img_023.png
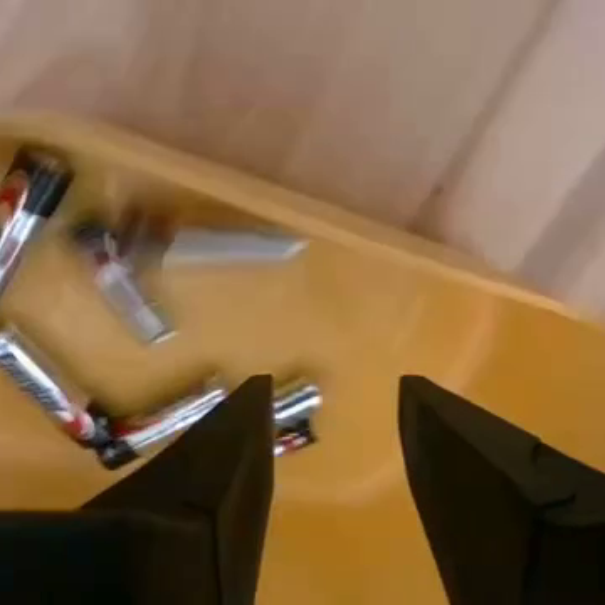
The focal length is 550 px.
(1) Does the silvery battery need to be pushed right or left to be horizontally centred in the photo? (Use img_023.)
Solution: Right.
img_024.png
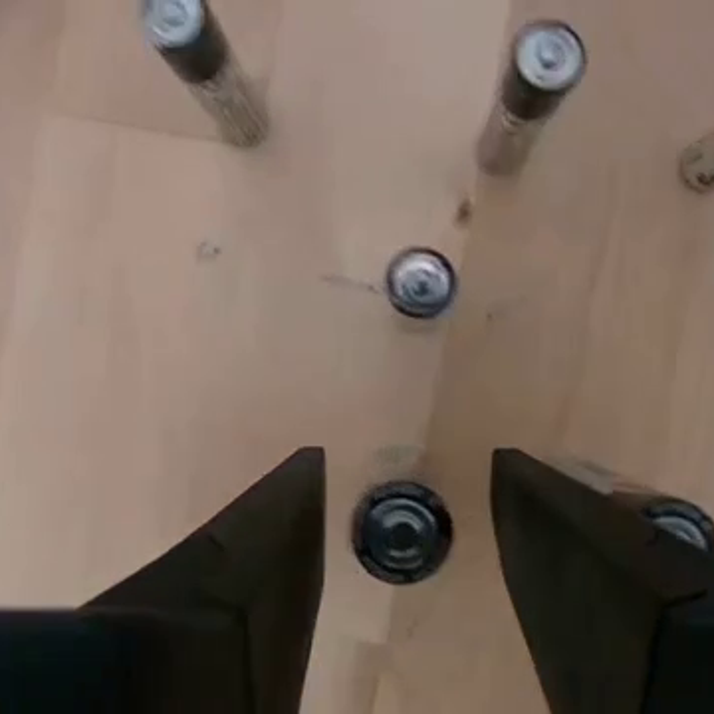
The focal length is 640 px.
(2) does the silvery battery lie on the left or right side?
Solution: Left.
